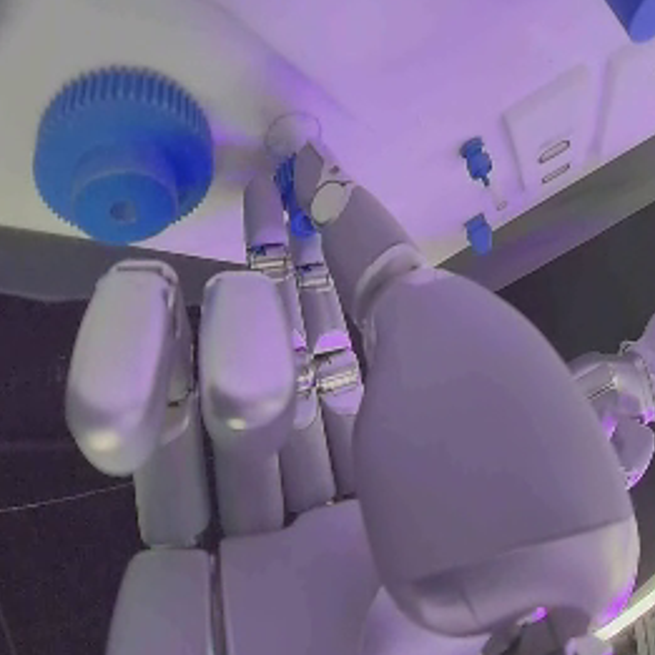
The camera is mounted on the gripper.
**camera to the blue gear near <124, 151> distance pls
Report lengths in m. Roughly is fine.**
0.09 meters

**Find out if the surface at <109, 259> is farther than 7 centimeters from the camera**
yep

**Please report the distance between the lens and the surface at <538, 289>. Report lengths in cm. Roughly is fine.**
65 centimeters

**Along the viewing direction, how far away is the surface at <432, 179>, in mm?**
184 millimeters

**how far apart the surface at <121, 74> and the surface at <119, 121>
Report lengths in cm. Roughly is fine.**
1 centimeter

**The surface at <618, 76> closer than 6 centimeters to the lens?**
nope

